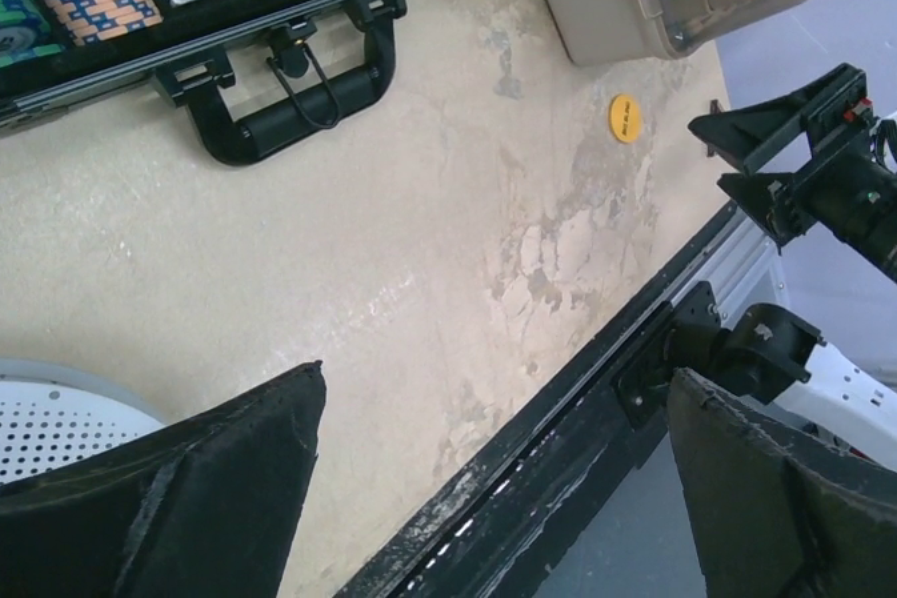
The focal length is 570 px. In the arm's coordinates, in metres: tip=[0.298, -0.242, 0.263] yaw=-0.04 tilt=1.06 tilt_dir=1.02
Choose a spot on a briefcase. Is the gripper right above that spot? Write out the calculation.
Briefcase: at (84, 44)
Spot straight below the gripper: (227, 327)
Error right in the picture ~ -0.074 m
Error up in the picture ~ 0.130 m
Picture right, in the arm's axes = (cos(yaw), sin(yaw)) = (cos(-0.04), sin(-0.04)) = (0.999, -0.040)
Picture up, in the arm's axes = (-sin(yaw), cos(yaw)) = (0.040, 0.999)
Move = error right * picture right + error up * picture up = -0.074 * (0.999, -0.040) + 0.130 * (0.040, 0.999) = (-0.069, 0.133) m
Target = tip + move = (0.298, -0.242) + (-0.069, 0.133) = (0.229, -0.109) m
Length of the move = sqrt((-0.069)**2 + 0.133**2) = 0.150 m
Lined up (within 0.02 m)? 0.150 >= 0.02, so no
